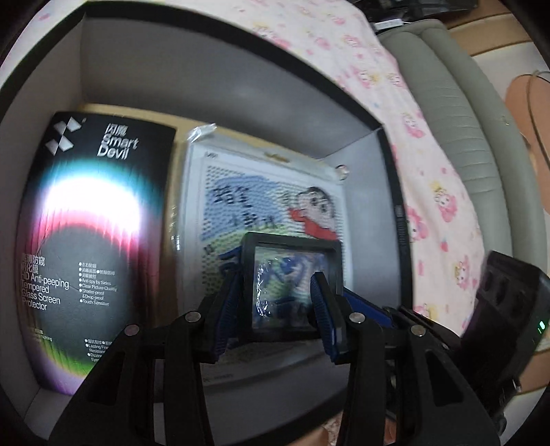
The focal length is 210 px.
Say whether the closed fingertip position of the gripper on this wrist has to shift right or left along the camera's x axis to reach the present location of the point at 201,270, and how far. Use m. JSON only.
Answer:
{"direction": "left", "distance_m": 0.045}

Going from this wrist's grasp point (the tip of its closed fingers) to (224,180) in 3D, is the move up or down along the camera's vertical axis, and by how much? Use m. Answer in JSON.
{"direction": "up", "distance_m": 0.066}

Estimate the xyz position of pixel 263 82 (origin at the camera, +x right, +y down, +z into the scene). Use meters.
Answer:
(-0.008, -0.104, 0.129)

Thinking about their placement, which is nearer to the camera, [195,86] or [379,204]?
[195,86]

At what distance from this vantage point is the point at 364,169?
16.9 centimetres

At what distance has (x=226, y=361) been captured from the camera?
0.394 ft

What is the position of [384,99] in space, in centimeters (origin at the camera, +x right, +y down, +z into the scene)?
(26.1, -29.5, 38.4)

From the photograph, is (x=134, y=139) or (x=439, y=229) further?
(x=439, y=229)

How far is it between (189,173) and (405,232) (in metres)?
0.158

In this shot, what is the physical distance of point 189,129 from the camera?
14.9cm

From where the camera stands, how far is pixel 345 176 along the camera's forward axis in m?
0.188

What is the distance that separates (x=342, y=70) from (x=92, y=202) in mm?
502

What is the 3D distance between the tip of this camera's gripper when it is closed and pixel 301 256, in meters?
0.023

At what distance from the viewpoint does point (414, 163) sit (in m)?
0.356

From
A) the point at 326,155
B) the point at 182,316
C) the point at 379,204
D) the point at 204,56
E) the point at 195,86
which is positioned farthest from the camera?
the point at 326,155

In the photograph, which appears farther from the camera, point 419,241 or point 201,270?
point 419,241

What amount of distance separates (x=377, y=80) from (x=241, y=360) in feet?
2.004

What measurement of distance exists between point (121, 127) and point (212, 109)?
0.076 m

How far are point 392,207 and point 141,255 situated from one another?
0.177m

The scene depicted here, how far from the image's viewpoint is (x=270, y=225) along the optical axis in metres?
0.150

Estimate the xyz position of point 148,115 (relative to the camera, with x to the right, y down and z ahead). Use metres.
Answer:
(-0.101, -0.088, 0.132)

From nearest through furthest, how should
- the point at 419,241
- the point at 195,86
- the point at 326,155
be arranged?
1. the point at 195,86
2. the point at 326,155
3. the point at 419,241

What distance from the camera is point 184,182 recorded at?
128 millimetres

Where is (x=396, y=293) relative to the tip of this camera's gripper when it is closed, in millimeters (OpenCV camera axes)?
(92, 17, 4)

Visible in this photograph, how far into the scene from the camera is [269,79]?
126 mm

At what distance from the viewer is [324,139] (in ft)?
0.655

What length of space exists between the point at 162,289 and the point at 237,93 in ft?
0.484
